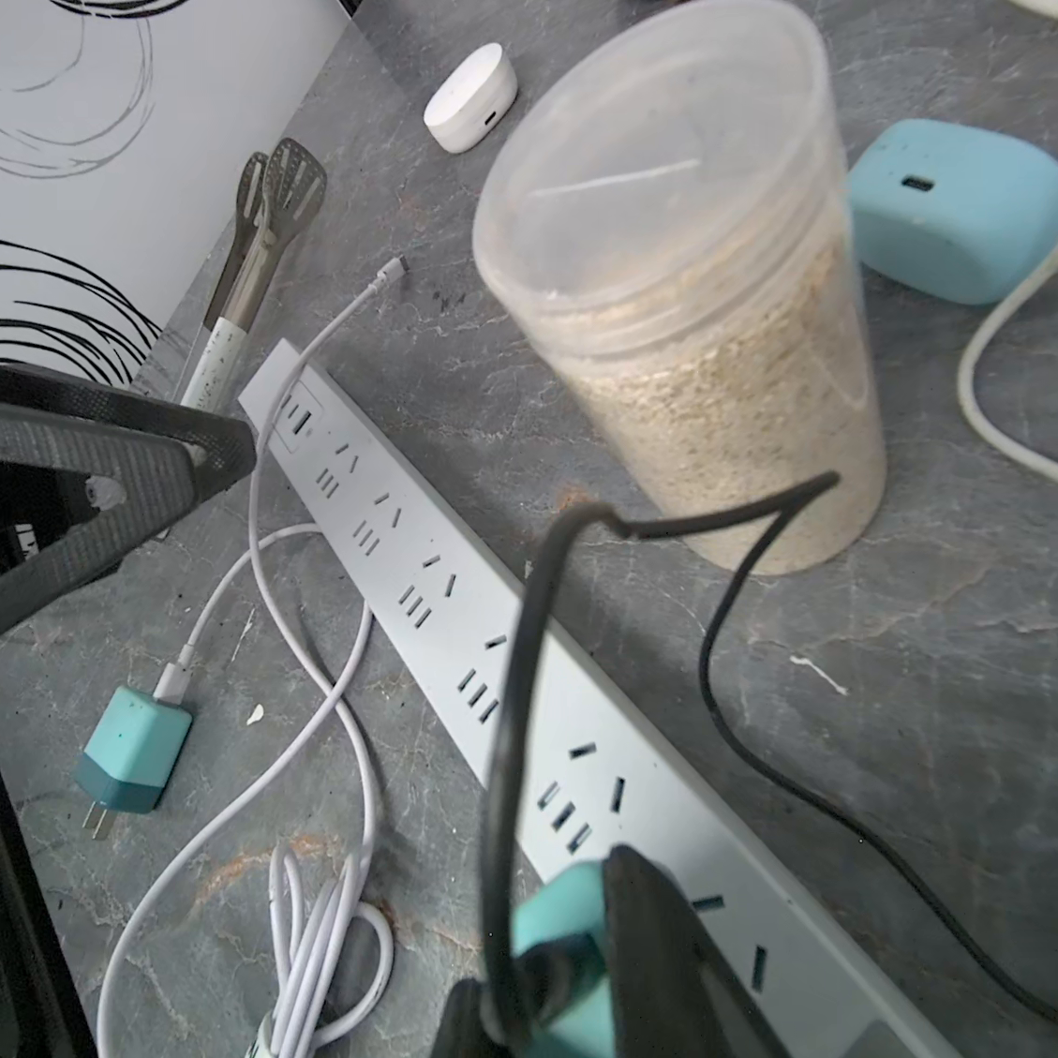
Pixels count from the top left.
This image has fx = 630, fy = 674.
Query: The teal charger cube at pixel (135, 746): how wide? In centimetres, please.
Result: Close to 3.8cm.
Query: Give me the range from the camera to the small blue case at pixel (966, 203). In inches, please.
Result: It's roughly 6.0in from the lens.
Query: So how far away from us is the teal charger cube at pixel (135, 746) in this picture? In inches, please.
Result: Somewhere near 10.3in.
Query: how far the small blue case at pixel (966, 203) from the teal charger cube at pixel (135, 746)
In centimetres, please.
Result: That's roughly 33.0cm.
